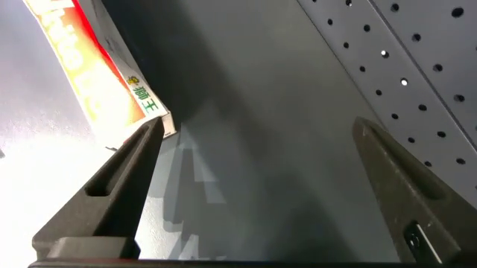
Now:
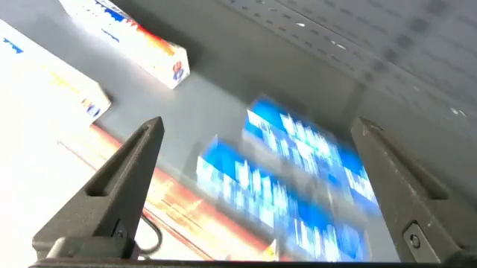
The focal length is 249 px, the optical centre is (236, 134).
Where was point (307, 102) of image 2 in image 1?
[351, 242]
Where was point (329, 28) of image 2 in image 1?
[465, 134]
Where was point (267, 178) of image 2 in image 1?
out of view
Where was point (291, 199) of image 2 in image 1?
out of view
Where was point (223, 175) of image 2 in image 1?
out of view
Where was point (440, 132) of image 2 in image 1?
out of view
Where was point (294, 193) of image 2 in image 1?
out of view
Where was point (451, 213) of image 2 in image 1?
on the gripper
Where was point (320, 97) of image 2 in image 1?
[376, 238]
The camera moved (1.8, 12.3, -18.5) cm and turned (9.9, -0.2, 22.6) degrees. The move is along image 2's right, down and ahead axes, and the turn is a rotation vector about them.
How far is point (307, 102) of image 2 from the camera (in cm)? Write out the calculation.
Same point in image 1: (351, 242)
Lens distortion: small
Corrected for the turn = (351, 242) rotated by (-9.9, 0.2, -22.6) degrees = (405, 237)
Shift in y = 237 - 102 = 135 px
Pixels from centre = 237 - 134 = 103 px
Depth = (focal length * move down - pixels from centre * move ahead) / shift = (249 * 12.3 - 103 * (-18.5)) / 135 = (3062.7 - (-1905.5)) / 135 = 4968.2 / 135 = 36.8 cm
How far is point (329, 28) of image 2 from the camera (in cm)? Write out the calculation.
Same point in image 1: (465, 134)
Lens distortion: small
Corrected for the turn = (465, 134) rotated by (-9.9, 0.2, -22.6) degrees = (454, 89)
Shift in x = 454 - 329 = 125 px
Pixels from centre = 454 - 236 = 218 px
Depth = (focal length * move right - pixels from centre * move ahead) / shift = (249 * 1.8 - 218 * (-18.5)) / 125 = (448.2 - (-4033)) / 125 = 4481.2 / 125 = 35.8 cm
